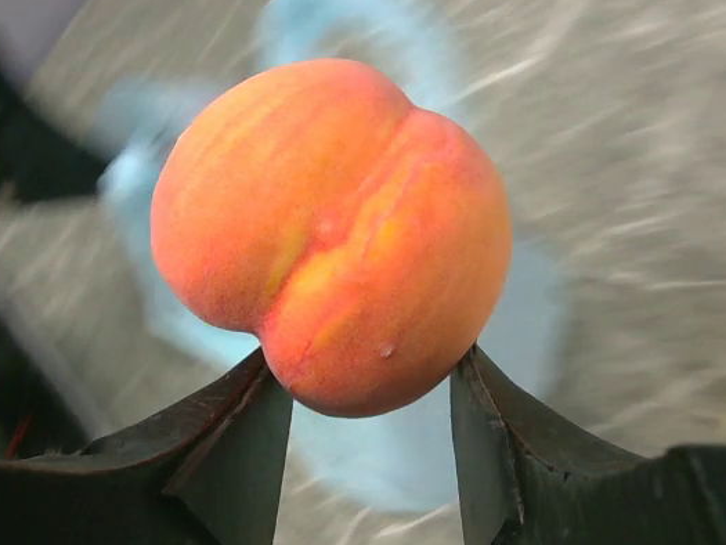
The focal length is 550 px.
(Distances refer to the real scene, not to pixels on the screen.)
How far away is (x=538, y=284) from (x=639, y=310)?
0.066m

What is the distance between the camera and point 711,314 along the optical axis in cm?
32.2

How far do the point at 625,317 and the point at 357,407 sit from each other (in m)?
0.287

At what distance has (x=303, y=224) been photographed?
0.331ft

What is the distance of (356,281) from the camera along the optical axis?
0.324 feet

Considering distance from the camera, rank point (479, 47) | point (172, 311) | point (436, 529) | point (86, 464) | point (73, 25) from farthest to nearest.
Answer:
1. point (73, 25)
2. point (172, 311)
3. point (479, 47)
4. point (436, 529)
5. point (86, 464)

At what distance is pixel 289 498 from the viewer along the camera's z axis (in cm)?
39.7

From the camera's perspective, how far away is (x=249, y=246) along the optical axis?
0.331 ft

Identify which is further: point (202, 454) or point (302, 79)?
point (302, 79)

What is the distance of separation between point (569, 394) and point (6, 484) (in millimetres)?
345

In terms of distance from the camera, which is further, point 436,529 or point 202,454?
point 436,529

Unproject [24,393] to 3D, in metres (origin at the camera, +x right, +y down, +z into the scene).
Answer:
(-0.304, 0.109, 0.499)

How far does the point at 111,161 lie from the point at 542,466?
1.231 feet

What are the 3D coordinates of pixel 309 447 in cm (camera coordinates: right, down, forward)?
(-3.9, 12.9, 40.1)

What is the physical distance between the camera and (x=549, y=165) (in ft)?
1.248

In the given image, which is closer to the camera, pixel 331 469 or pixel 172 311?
pixel 331 469

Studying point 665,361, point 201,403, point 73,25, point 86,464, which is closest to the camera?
point 86,464

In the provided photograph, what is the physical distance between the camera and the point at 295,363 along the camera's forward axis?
0.338 ft

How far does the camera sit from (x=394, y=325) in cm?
10.0

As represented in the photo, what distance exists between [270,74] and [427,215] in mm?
45

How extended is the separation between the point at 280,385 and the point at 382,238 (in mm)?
44

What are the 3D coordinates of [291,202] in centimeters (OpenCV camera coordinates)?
(-1.3, -1.3, 10.0)

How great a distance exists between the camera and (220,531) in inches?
3.28
